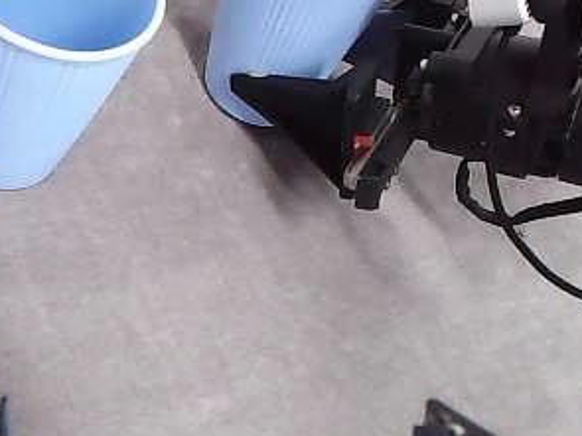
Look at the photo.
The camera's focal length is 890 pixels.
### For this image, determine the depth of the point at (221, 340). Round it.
Around 40 cm.

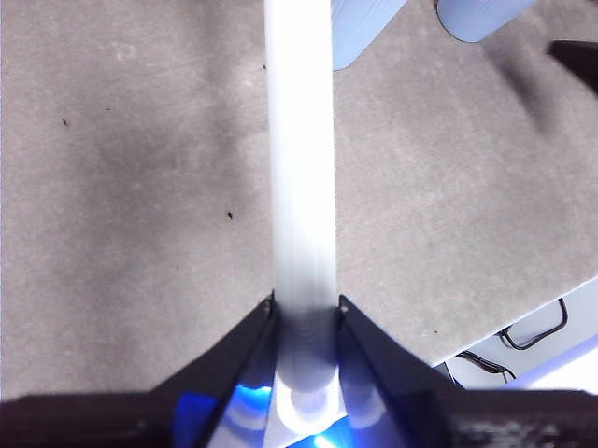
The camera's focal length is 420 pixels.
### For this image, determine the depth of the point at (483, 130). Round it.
Around 37 cm.

